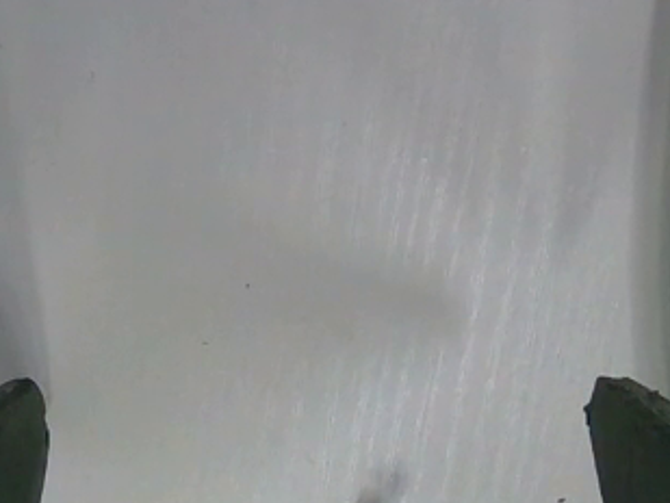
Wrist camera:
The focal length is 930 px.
<question>how far away is the surface at 272,124 from the camera in this shot</question>
<answer>Maybe 15.2 cm.</answer>
<question>camera to the surface at 636,176 distance pls</question>
<answer>Estimated at 16.8 cm.</answer>
<question>What's the camera's distance to the surface at 263,480?</question>
<answer>It's roughly 16.6 cm from the lens.</answer>
<question>Kindly provide the distance between the surface at 70,53 and the surface at 263,480.</question>
<answer>About 8.0 cm, straight-line.</answer>
<question>What is the depth value of the surface at 70,53?</question>
<answer>Looks like 14.2 cm.</answer>
<question>Length of the straight line joining the surface at 272,124 and the surface at 636,176?</question>
<answer>Around 6.7 cm, point to point.</answer>
<question>How far does the camera sit from the surface at 200,250?</question>
<answer>15.4 cm from the camera.</answer>
<question>What's the z-distance of the surface at 63,105 from the camera?</question>
<answer>Roughly 14.4 cm from the viewpoint.</answer>
